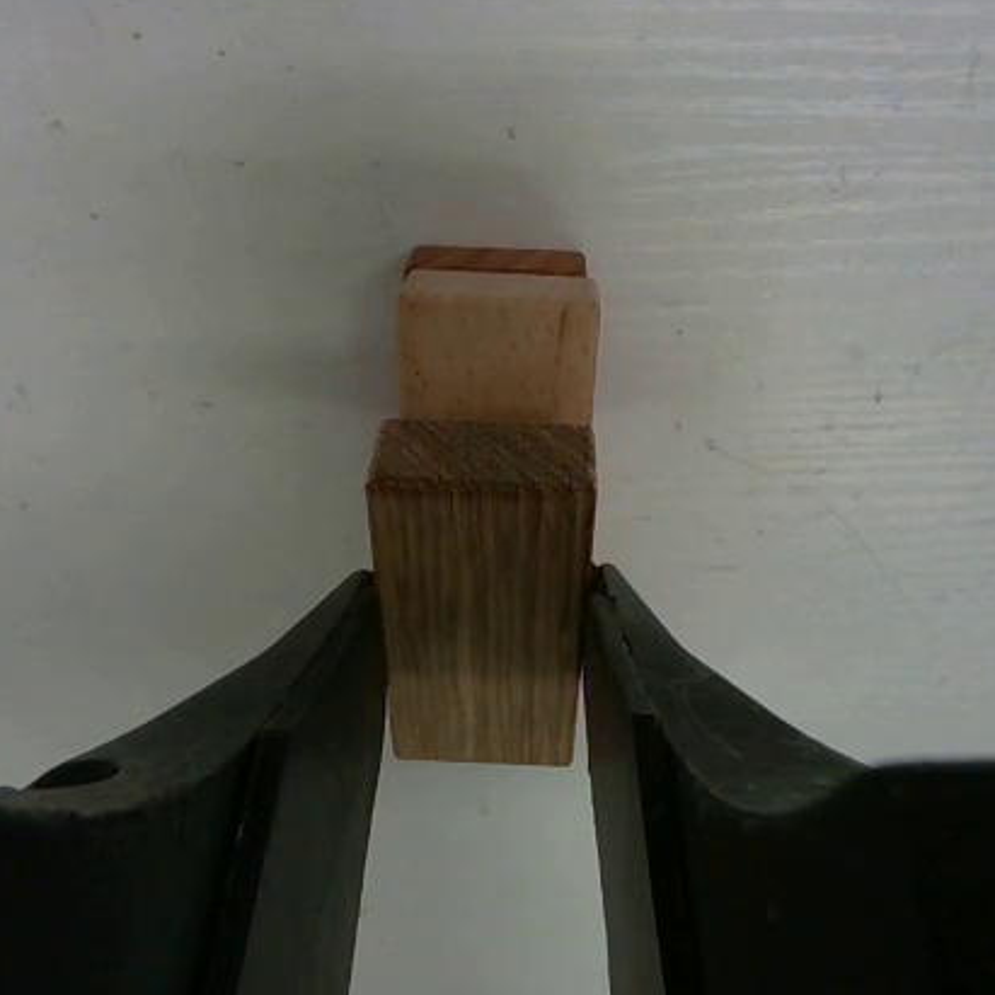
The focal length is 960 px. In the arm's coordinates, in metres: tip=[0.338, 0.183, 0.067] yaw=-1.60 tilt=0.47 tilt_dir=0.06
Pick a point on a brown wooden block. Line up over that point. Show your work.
Brown wooden block: pixel (480, 507)
Spot straight below the gripper: (487, 582)
Offset right in the image ≈ 0.000 m
Offset up in the image ≈ 0.020 m
Image right, in the arm's axes = (cos(yaw), sin(yaw)) = (cos(-1.60), sin(-1.60)) = (-0.029, -1.000)
Image up, in the arm's axes = (-sin(yaw), cos(yaw)) = (1.000, -0.029)
Move = offset right × image right + offset up × image up = 0.000 × (-0.029, -1.000) + 0.020 × (1.000, -0.029) = (0.020, -0.001) m
New position = tip + move = (0.338, 0.183) + (0.020, -0.001) = (0.358, 0.182) m
Distance to move = √(0.020² + (-0.001)²) = 0.02002 m
Lined up before moving (within 0.02 m)? 0.02002 ≥ 0.02, so no
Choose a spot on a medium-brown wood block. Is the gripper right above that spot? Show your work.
Medium-brown wood block: pixel (492, 344)
Spot straight below the gripper: (487, 582)
Offset right in the image ≈ 0.001 m
Offset up in the image ≈ 0.036 m
Image right, in the arm's axes = (cos(yaw), sin(yaw)) = (cos(-1.60), sin(-1.60)) = (-0.029, -1.000)
Image up, in the arm's axes = (-sin(yaw), cos(yaw)) = (1.000, -0.029)
Move = offset right × image right + offset up × image up = 0.001 × (-0.029, -1.000) + 0.036 × (1.000, -0.029) = (0.036, -0.002) m
New position = tip + move = (0.338, 0.183) + (0.036, -0.002) = (0.374, 0.181) m
Distance to move = √(0.036² + (-0.002)²) = 0.036 m
Lined up (within 0.02 m)? 0.036 ≥ 0.02, so no
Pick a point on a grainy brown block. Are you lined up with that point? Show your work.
Grainy brown block: pixel (502, 260)
Spot straight below the gripper: (487, 582)
Offset right in the image ≈ 0.001 m
Offset up in the image ≈ 0.044 m
Image right, in the arm's axes = (cos(yaw), sin(yaw)) = (cos(-1.60), sin(-1.60)) = (-0.029, -1.000)
Image up, in the arm's axes = (-sin(yaw), cos(yaw)) = (1.000, -0.029)
Move = offset right × image right + offset up × image up = 0.001 × (-0.029, -1.000) + 0.044 × (1.000, -0.029) = (0.044, -0.002) m
New position = tip + move = (0.338, 0.183) + (0.044, -0.002) = (0.382, 0.181) m
Distance to move = √(0.044² + (-0.002)²) = 0.044 m
Lined up (within 0.02 m)? 0.044 ≥ 0.02, so no
